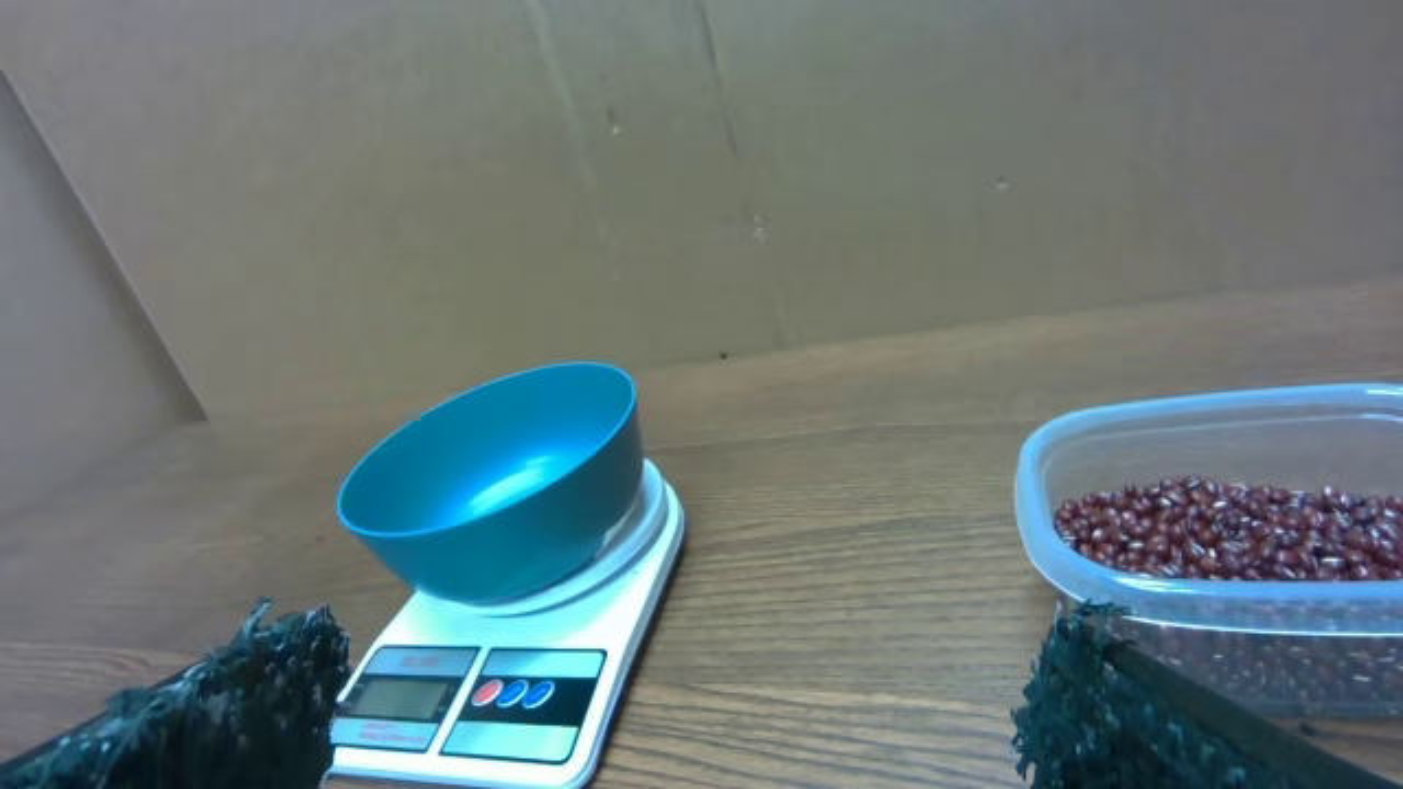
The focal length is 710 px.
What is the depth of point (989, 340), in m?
0.554
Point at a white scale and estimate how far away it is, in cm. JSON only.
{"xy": [485, 689], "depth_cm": 33.7}
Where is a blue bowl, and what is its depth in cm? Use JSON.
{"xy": [461, 538], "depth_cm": 31.6}
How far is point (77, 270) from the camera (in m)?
0.878
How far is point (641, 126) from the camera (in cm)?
58.1
